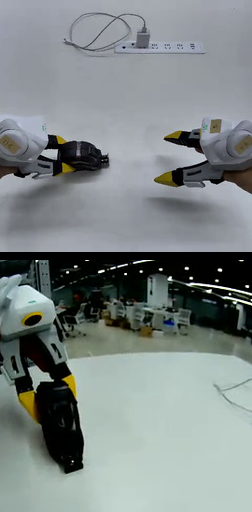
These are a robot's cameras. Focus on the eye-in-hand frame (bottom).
Query: In terms of depth, which comes first from the camera: the spot at 218,299 or the tape measure located at 61,425?
Result: The tape measure located at 61,425.
Query: does the spot at 179,316 sit further than 2000 millimeters away from the lens
(Y/N)
Result: Y.
Query: Determine whether the spot at 53,356 is located at a distance greater than 600 millimeters from the camera. (Y/N)
Result: N.
